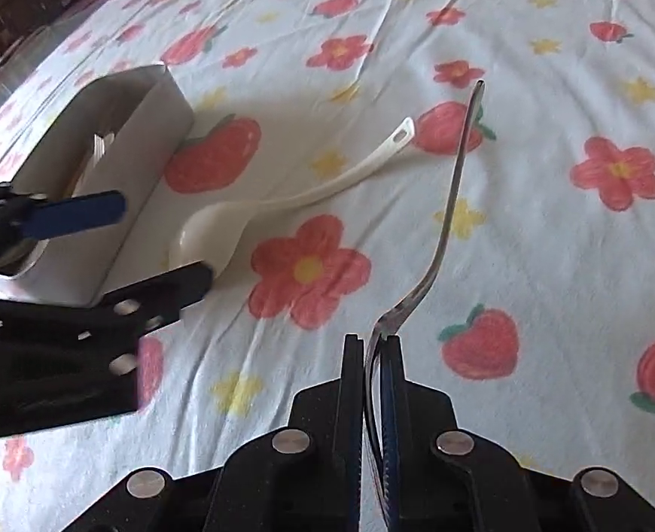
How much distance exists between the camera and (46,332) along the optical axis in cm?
12.7

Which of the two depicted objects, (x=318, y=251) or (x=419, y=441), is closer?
(x=419, y=441)

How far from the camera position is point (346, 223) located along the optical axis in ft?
0.837

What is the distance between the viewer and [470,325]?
7.92 inches

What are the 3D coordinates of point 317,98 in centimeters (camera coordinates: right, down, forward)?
(-0.9, -12.5, 33.1)

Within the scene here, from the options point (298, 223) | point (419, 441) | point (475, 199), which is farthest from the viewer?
point (298, 223)

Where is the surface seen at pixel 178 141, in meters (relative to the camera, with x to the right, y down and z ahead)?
(-0.121, -0.098, 0.351)

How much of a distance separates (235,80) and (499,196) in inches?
10.45

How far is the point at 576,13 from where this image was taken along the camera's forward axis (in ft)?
1.019

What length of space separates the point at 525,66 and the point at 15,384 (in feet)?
1.120

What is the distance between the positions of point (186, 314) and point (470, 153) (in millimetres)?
188

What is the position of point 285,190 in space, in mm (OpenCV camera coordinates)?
(-26, -47, 285)

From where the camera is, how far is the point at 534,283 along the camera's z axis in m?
0.202

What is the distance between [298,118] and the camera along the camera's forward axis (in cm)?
32.3

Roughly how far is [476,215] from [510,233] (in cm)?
2.1

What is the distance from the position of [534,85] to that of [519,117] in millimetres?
38

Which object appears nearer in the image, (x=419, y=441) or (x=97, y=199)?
(x=419, y=441)

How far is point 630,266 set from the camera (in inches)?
7.41

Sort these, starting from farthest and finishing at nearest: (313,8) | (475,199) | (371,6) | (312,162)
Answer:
(313,8) → (371,6) → (312,162) → (475,199)

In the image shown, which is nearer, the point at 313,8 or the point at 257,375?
the point at 257,375

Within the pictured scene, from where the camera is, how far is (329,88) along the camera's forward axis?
333 mm

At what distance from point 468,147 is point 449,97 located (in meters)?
0.052

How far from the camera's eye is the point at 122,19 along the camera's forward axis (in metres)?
0.645
